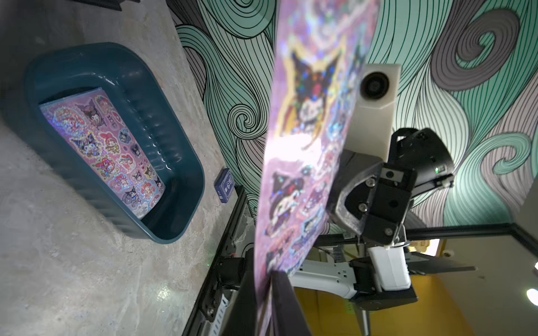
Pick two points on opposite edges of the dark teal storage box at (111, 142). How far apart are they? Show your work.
Physical span ≈ 16.6 cm
Edges: (71, 185), (161, 91)
Apparent span = sqrt((161 - 71)^2 + (185 - 91)^2) = 130 px
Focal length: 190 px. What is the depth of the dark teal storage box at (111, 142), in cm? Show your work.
Depth = focal length * physical span / apparent span = 190 * 16.6 / 130 = 24.3 cm
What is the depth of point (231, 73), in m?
0.558
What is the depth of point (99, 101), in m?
0.256
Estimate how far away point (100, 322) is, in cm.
23.3
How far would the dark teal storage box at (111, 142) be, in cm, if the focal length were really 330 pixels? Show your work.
Depth = focal length * physical span / apparent span = 330 * 16.6 / 130 = 42.1 cm
